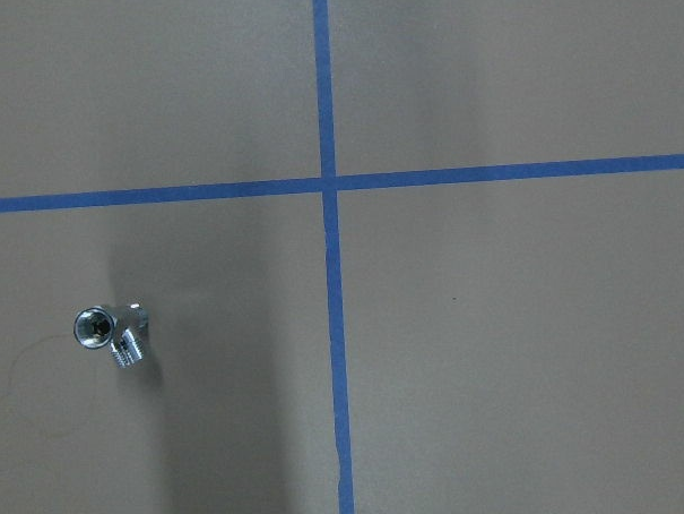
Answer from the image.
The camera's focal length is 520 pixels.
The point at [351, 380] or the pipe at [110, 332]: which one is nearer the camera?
It's the pipe at [110, 332].
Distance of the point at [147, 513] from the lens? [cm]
It's 36.4 centimetres away.
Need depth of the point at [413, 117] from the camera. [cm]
Looks like 36.1 centimetres.
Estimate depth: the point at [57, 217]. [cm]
Maybe 36.3 centimetres.
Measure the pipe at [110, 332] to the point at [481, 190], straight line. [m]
Straight line: 0.256 metres.
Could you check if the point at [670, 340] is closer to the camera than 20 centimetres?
No.
